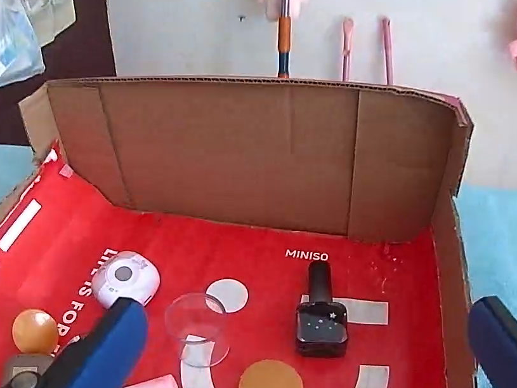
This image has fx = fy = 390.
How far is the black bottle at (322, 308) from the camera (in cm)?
26.3
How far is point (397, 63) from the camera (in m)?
1.127
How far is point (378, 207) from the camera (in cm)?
30.9
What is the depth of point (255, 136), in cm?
29.3
